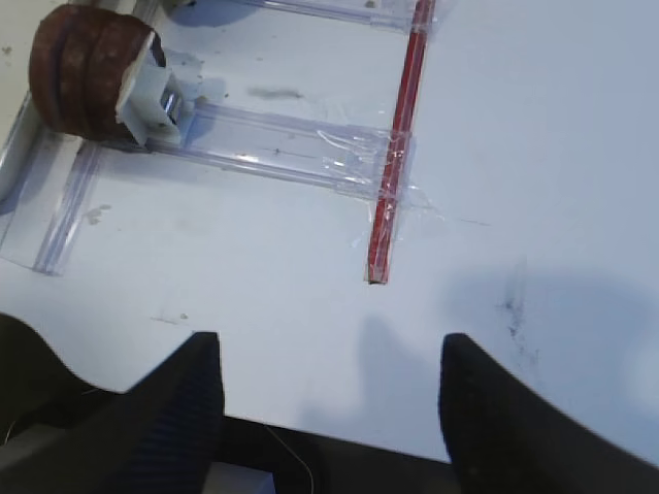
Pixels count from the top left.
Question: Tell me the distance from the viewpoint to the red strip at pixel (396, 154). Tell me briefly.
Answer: Somewhere near 0.278 m.

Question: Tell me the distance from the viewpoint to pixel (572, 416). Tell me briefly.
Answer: Somewhere near 0.240 m.

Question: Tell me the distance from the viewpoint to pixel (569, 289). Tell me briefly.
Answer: Somewhere near 0.257 m.

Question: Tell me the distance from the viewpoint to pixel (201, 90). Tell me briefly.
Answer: Somewhere near 0.290 m.

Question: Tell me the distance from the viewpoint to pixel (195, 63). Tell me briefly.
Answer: Somewhere near 0.295 m.

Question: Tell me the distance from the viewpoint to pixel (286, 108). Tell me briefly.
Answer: Somewhere near 0.286 m.

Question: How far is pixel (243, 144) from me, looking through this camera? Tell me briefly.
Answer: Looks like 0.280 m.

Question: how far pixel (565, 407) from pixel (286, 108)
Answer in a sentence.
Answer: I get 0.211 m.

